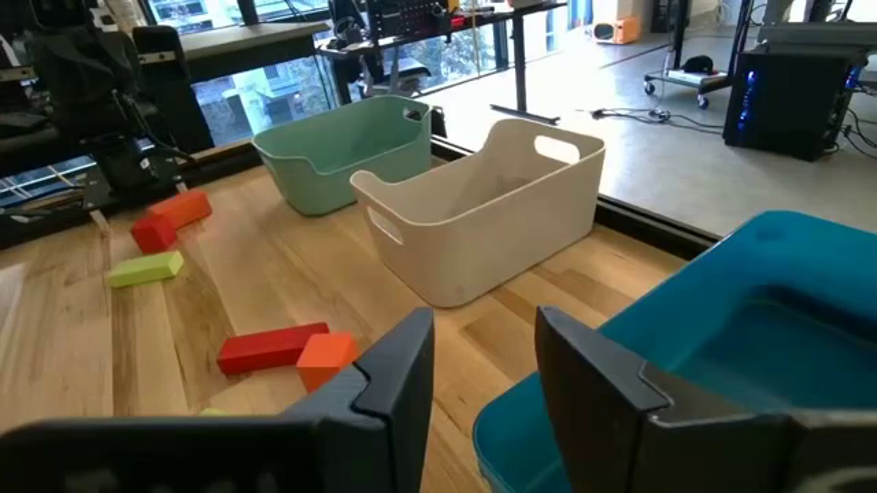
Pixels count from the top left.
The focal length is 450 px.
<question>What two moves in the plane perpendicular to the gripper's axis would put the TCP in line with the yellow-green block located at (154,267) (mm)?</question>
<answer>Left: 303mm, down: 116mm</answer>
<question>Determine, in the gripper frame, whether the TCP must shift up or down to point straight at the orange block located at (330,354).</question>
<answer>Down</answer>
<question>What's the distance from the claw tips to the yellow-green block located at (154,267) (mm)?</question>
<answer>About 446mm</answer>
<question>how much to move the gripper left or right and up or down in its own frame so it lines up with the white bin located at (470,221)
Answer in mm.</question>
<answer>Right: 5mm, down: 35mm</answer>
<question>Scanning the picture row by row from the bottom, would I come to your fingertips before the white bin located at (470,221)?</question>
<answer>Yes</answer>
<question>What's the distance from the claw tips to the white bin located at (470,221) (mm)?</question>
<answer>About 202mm</answer>
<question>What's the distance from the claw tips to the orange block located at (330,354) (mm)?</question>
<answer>About 197mm</answer>
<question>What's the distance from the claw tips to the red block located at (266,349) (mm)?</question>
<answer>About 256mm</answer>
